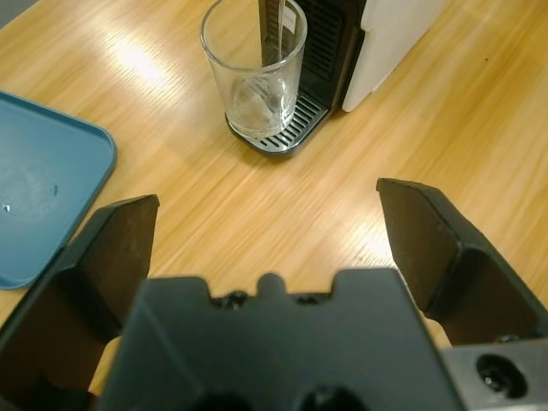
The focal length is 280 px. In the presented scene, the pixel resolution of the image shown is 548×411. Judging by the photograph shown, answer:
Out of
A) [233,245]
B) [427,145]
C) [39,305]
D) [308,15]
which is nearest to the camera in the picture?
[39,305]

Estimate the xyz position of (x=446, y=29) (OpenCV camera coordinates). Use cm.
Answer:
(20.1, -20.6, 33.9)

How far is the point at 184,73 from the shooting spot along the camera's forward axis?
32.0 cm

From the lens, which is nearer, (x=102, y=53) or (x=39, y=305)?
(x=39, y=305)

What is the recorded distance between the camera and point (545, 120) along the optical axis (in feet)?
0.973

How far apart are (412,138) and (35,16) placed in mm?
479

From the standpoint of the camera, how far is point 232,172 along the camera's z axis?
0.280 m

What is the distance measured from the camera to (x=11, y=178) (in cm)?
27.5

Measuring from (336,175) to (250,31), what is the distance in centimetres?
14.4

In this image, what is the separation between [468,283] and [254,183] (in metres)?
0.216

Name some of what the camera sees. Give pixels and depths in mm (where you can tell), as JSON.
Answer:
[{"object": "black slotted drip grate", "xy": [277, 139], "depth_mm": 263}, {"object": "clear empty drinking glass", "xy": [254, 63]}]

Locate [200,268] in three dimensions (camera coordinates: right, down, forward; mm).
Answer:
(-65, 56, 249)

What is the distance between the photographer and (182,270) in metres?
0.248

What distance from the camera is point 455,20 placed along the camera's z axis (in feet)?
1.126

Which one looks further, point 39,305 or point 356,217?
point 356,217

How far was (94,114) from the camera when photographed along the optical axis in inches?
11.91

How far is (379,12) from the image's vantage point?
0.187 metres
